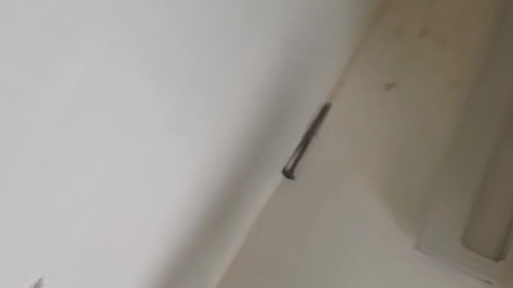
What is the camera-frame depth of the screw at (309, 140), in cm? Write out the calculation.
Opposite edges: (325, 102), (285, 179)
Physical span across the view ~ 4.7 cm
Span in the image = sqrt((325 - 285)**2 + (179 - 102)**2) = 87 px
Focal length ~ 840 px
Depth = focal length * physical span / span in the image = 840 * 4.7 / 87 = 45.4 cm
